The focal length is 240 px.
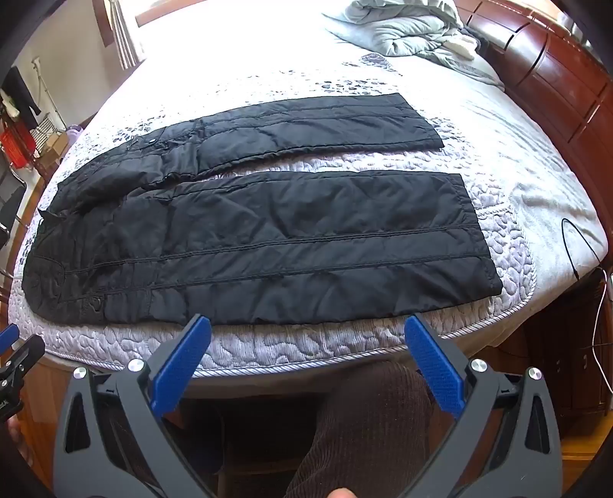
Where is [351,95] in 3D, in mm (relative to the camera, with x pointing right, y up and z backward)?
(103, 375, -464)

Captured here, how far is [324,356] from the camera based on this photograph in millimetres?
230

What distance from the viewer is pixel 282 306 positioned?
251 millimetres

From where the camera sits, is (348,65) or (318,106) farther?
(348,65)

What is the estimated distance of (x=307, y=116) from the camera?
409 millimetres

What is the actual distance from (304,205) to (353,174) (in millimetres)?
90

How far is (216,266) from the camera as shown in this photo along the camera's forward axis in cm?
27.7

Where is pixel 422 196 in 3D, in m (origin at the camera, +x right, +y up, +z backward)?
(0.169, 0.083, -0.314)

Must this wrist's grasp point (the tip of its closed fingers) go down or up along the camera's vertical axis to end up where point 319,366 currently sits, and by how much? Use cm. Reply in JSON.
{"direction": "down", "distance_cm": 8.2}

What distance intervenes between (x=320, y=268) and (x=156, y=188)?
12.50 inches

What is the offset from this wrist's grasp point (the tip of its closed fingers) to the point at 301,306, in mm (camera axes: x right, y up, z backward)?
(-9, -21, -122)

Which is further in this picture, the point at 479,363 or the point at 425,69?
the point at 425,69

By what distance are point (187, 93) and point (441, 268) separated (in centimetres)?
81.9

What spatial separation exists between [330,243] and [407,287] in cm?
10.7

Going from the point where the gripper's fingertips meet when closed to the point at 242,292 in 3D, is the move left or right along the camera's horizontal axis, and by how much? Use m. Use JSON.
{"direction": "left", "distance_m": 0.076}

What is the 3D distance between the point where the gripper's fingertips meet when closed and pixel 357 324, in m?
0.130

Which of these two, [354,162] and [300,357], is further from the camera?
[354,162]

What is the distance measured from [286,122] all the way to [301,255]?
0.923 feet

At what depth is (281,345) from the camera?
0.235 metres

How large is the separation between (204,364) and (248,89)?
2.097 ft

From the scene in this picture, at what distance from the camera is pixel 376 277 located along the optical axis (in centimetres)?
26.3

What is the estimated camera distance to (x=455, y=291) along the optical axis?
248mm

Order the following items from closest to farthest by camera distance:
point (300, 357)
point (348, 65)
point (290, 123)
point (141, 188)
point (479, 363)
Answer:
1. point (479, 363)
2. point (300, 357)
3. point (141, 188)
4. point (290, 123)
5. point (348, 65)

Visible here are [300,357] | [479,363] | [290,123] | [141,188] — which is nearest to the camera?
[479,363]

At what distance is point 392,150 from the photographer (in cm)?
35.4

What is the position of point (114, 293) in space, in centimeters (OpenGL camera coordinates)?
(-28.1, -5.8, -25.2)

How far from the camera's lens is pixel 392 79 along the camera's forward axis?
1.678ft
